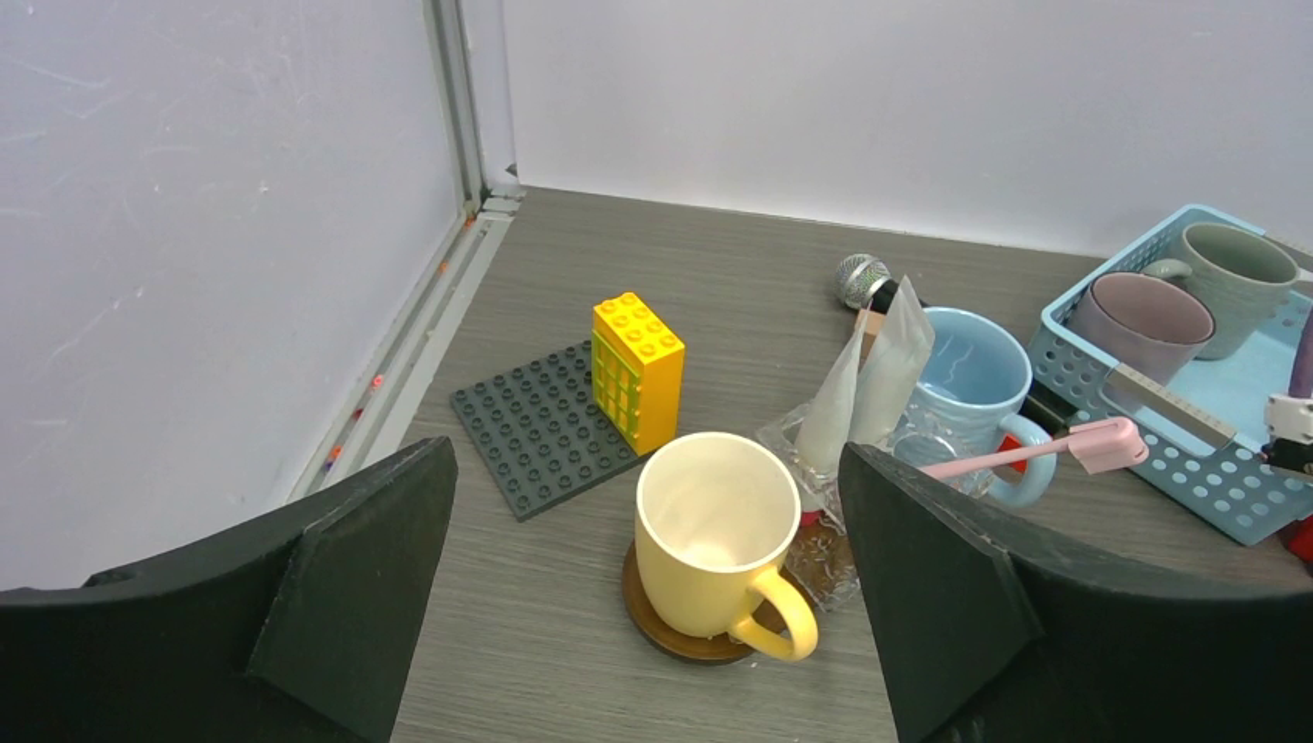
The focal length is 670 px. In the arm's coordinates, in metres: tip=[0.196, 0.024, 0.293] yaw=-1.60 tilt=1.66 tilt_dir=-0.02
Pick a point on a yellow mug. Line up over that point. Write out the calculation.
Yellow mug: pixel (720, 527)
Going straight down, the gripper lands: below the image
Error right in the image ≈ 0.053 m
Error up in the image ≈ 0.125 m
Image right, in the arm's axes = (cos(yaw), sin(yaw)) = (cos(-1.60), sin(-1.60)) = (-0.029, -1.000)
Image up, in the arm's axes = (-sin(yaw), cos(yaw)) = (1.000, -0.029)
Move = error right × image right + error up × image up = 0.053 × (-0.029, -1.000) + 0.125 × (1.000, -0.029) = (0.123, -0.057) m
Target = tip + move = (0.196, 0.024) + (0.123, -0.057) = (0.319, -0.033) m
Distance to move = √(0.123² + (-0.057)²) = 0.136 m
Already lined up (within 0.02 m)? 0.136 ≥ 0.02, so no
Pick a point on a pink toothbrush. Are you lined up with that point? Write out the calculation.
Pink toothbrush: pixel (1106, 446)
Going straight down, the gripper lands: below the image
Error right in the image ≈ 0.219 m
Error up in the image ≈ 0.101 m
Image right, in the arm's axes = (cos(yaw), sin(yaw)) = (cos(-1.60), sin(-1.60)) = (-0.029, -1.000)
Image up, in the arm's axes = (-sin(yaw), cos(yaw)) = (1.000, -0.029)
Move = error right × image right + error up × image up = 0.219 × (-0.029, -1.000) + 0.101 × (1.000, -0.029) = (0.095, -0.222) m
Target = tip + move = (0.196, 0.024) + (0.095, -0.222) = (0.291, -0.198) m
Distance to move = √(0.095² + (-0.222)²) = 0.241 m
Lined up (within 0.02 m)? 0.241 ≥ 0.02, so no
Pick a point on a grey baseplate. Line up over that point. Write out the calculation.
Grey baseplate: pixel (542, 426)
Going straight down, the gripper lands: below the image
Error right in the image ≈ -0.068 m
Error up in the image ≈ 0.237 m
Image right, in the arm's axes = (cos(yaw), sin(yaw)) = (cos(-1.60), sin(-1.60)) = (-0.029, -1.000)
Image up, in the arm's axes = (-sin(yaw), cos(yaw)) = (1.000, -0.029)
Move = error right × image right + error up × image up = -0.068 × (-0.029, -1.000) + 0.237 × (1.000, -0.029) = (0.239, 0.061) m
Target = tip + move = (0.196, 0.024) + (0.239, 0.061) = (0.435, 0.085) m
Distance to move = √(0.239² + 0.061²) = 0.247 m
Already lined up (within 0.02 m)? 0.247 ≥ 0.02, so no
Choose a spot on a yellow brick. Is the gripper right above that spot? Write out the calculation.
Yellow brick: pixel (638, 364)
Going straight down, the gripper lands: below the image
Error right in the image ≈ 0.002 m
Error up in the image ≈ 0.215 m
Image right, in the arm's axes = (cos(yaw), sin(yaw)) = (cos(-1.60), sin(-1.60)) = (-0.029, -1.000)
Image up, in the arm's axes = (-sin(yaw), cos(yaw)) = (1.000, -0.029)
Move = error right × image right + error up × image up = 0.002 × (-0.029, -1.000) + 0.215 × (1.000, -0.029) = (0.215, -0.008) m
Target = tip + move = (0.196, 0.024) + (0.215, -0.008) = (0.411, 0.016) m
Distance to move = √(0.215² + (-0.008)²) = 0.215 m
Lined up (within 0.02 m)? 0.215 ≥ 0.02, so no
